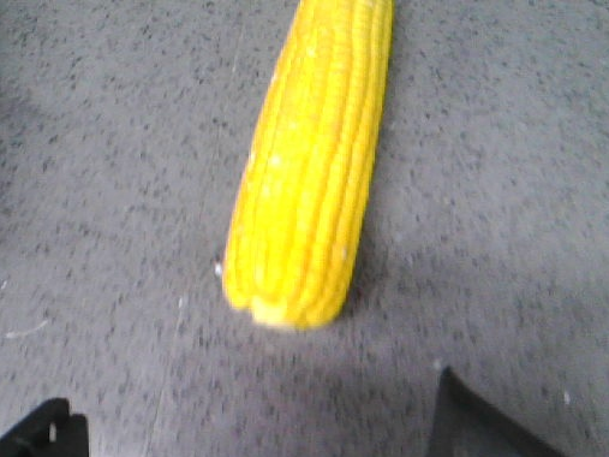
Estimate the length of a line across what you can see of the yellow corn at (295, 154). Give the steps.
Physical size ≈ 4.9 cm
Endpoints: (253, 146), (372, 171)
Size in pixels = √((372 − 253)² + (171 − 146)²) = 122 px
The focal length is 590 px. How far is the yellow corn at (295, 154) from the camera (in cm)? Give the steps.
Depth = focal length × physical size / size in pixels = 590 × 4.9 / 122 = 23.7 cm
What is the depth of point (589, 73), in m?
0.281
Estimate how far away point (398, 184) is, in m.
0.270
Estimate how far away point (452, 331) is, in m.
0.254
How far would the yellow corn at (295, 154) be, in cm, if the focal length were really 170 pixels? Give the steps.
Depth = focal length × physical size / size in pixels = 170 × 4.9 / 122 = 6.8 cm
